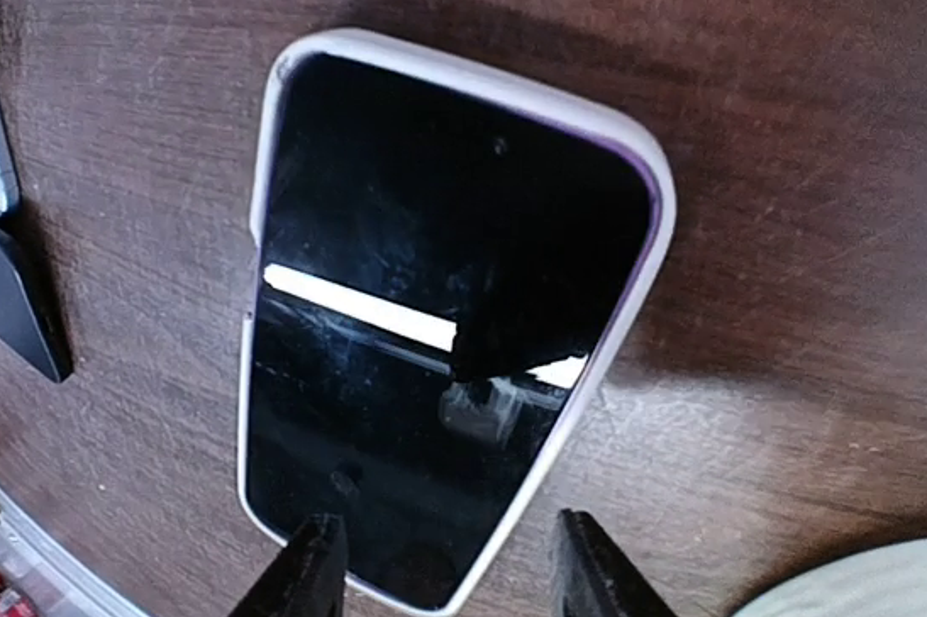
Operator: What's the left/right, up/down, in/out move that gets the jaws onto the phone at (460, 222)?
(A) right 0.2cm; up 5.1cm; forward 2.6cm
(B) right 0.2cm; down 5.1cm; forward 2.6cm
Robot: (A) right 0.2cm; up 5.1cm; forward 2.6cm
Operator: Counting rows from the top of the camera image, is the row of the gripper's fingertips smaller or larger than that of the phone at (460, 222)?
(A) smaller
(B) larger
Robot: (B) larger
